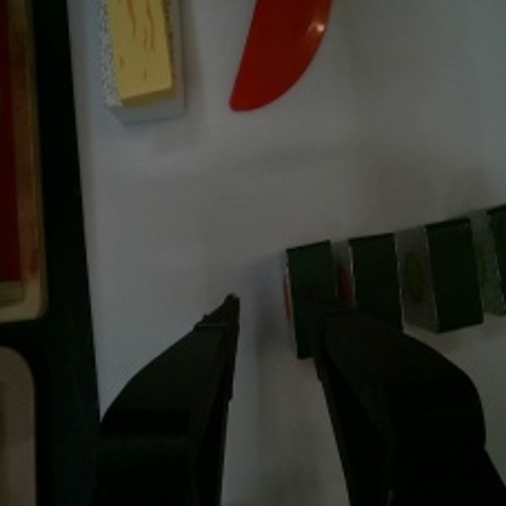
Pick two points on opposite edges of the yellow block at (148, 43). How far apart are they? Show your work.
Real size ≈ 4.1 cm
Opposite edges: (103, 45), (181, 42)
Apparent size = sqrt((181 - 103)^2 + (45 - 42)^2) = 78 px
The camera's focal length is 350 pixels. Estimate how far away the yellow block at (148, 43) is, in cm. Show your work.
Distance from the camera = focal length * real size / apparent size = 350 * 4.1 / 78 = 18.4 cm
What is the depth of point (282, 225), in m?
0.21
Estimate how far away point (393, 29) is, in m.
0.21
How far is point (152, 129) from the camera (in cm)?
20.6
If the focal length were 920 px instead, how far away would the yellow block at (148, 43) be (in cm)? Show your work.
Distance from the camera = focal length * real size / apparent size = 920 * 4.1 / 78 = 48.4 cm
